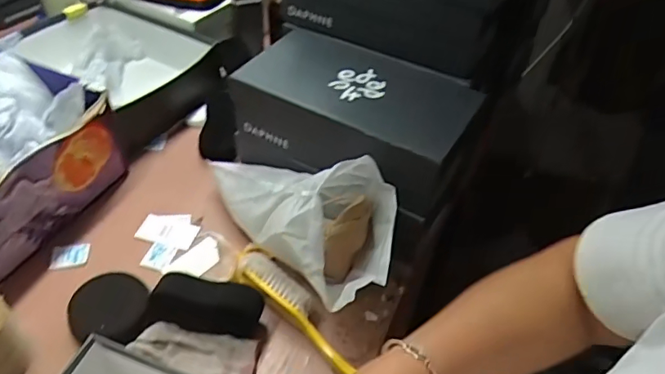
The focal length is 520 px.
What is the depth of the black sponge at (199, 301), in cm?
61.1
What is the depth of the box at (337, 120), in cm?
70.3
